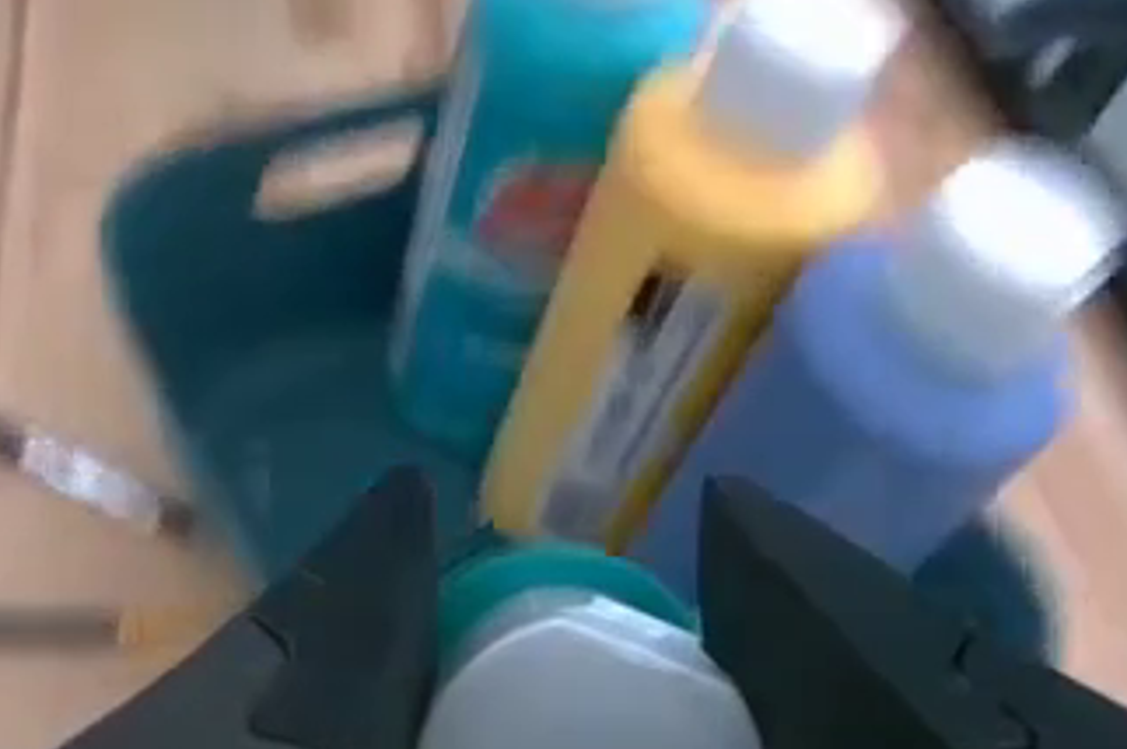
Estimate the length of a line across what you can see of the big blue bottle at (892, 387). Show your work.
Real size ≈ 4.5 cm
Edge pixels: (779, 314), (1017, 467)
Size in pixels = √((1017 - 779)² + (467 - 314)²) = 283 px
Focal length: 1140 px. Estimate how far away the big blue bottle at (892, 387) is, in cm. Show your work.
Distance from the camera = focal length × real size / size in pixels = 1140 × 4.5 / 283 = 18.1 cm
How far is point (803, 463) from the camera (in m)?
0.186
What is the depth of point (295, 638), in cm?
7.2
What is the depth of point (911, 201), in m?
0.438
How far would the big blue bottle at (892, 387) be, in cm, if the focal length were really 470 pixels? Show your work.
Distance from the camera = focal length × real size / size in pixels = 470 × 4.5 / 283 = 7.5 cm
